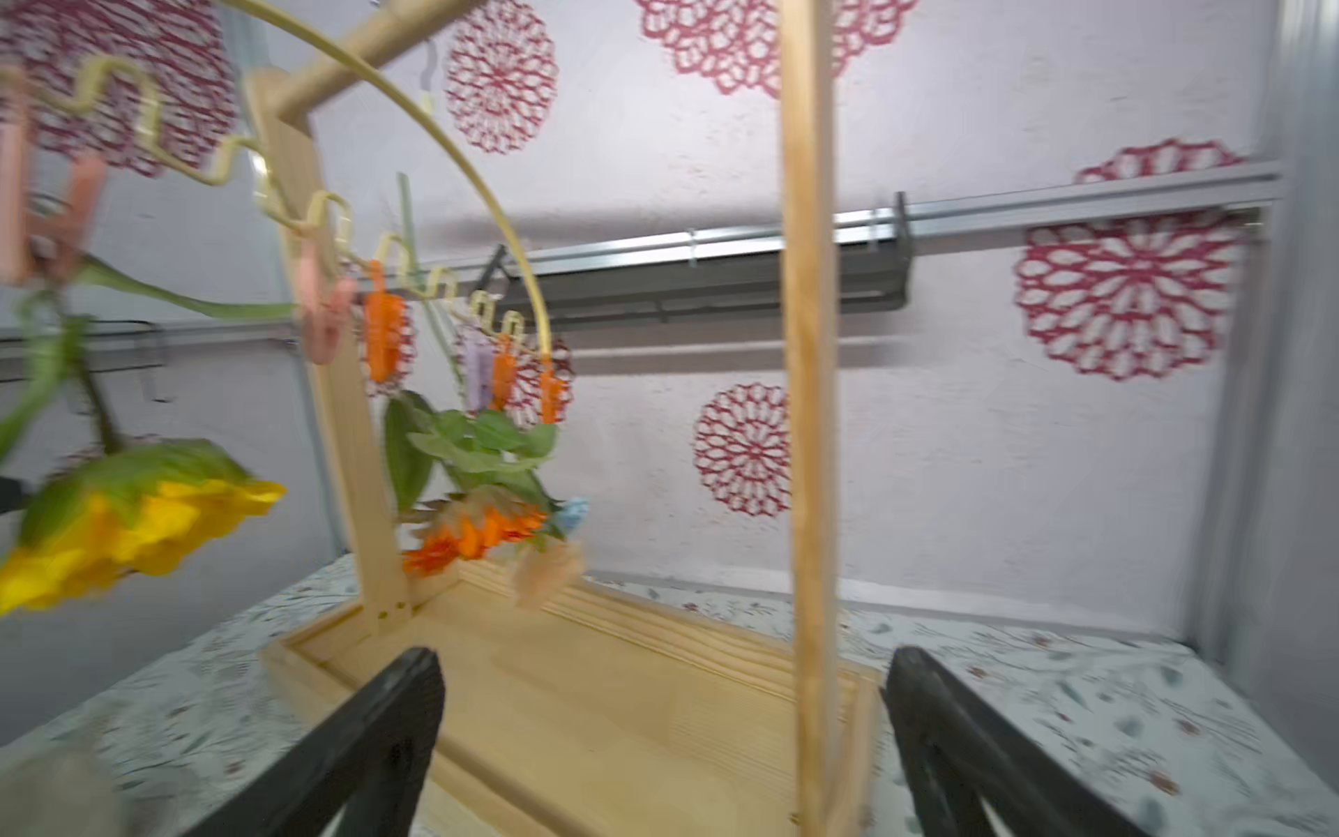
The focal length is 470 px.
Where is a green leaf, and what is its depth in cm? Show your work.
Position in the image: (406, 460)
Edge pixels: (393, 399), (418, 499)
Size in pixels = √((418 − 393)² + (499 − 399)²) = 103 px
Actual size ≈ 6.9 cm
Depth = focal length × actual size / size in pixels = 470 × 6.9 / 103 = 31.5 cm
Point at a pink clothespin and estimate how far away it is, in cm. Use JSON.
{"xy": [323, 312], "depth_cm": 29.5}
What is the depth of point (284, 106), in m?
0.441
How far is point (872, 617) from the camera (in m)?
0.549
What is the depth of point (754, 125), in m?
0.552
